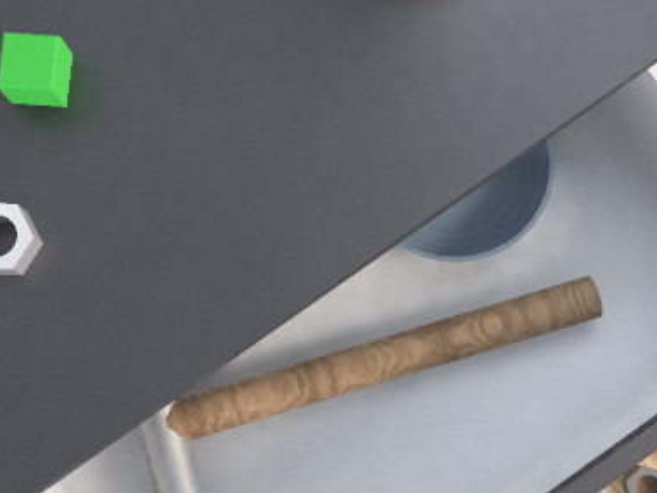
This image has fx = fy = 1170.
Given 200cm, is the hammer seen at column 343, row 379 nearer the camera than that?

Yes

What is the distance between the cube seen at column 35, row 70 and the hammer seen at column 343, row 379, measured point to point?

24cm

What depth would a depth sensor at the camera report for the cube seen at column 35, row 70?

57cm

am i right that the surface at column 308, row 251 is further from camera than the surface at column 545, row 454

No

